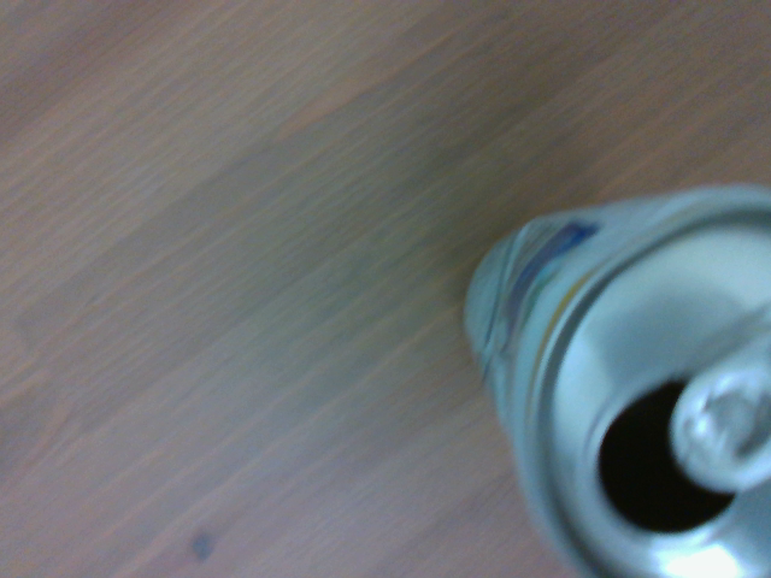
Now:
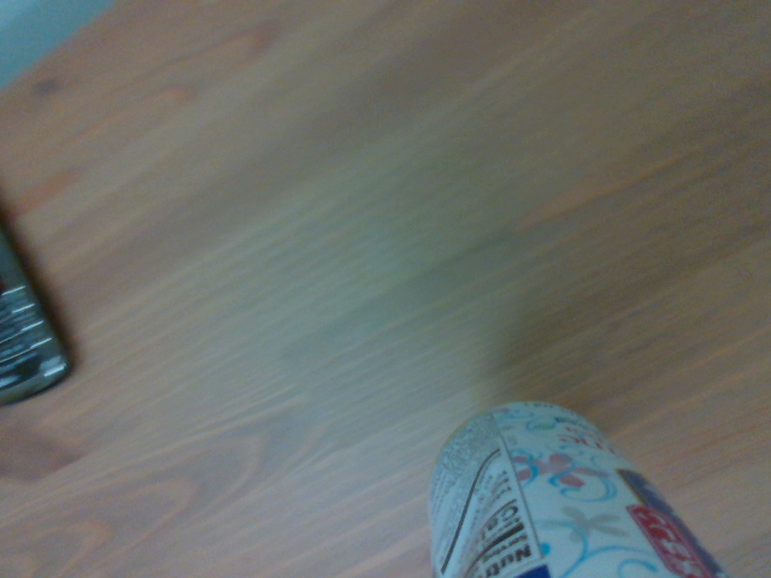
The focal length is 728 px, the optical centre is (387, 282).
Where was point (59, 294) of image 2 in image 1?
out of view
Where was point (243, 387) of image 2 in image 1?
[60, 318]
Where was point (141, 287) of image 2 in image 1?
out of view
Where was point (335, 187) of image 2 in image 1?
[133, 95]
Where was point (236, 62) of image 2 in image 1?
out of view
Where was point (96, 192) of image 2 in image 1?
out of view
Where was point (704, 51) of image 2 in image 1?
out of view
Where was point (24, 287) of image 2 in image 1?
out of view
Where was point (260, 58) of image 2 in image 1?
out of view
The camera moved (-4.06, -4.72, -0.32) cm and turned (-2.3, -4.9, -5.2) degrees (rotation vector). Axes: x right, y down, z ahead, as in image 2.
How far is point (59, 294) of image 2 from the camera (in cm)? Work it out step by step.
Match in image 1: out of view, so can't triangulate
Depth ≈ 28.8 cm
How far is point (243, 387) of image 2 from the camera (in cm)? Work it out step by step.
Match in image 1: (60, 318)
Lens distortion: small
Without the rotation = (60, 318) rotated by (2.3, 4.9, 5.2) degrees = (132, 262)
Disparity in y = 262 - 387 = -125 px
Pixels from centre = 262 - 282 = -20 px
Depth = (focal length * move down - pixels from centre * move ahead) / disparity = (728 * (-4.72) - (-20) * (-0.32)) / (-125) = (-3436.16 - 6.4) / (-125) = -3442.56 / (-125) = 27.5 cm
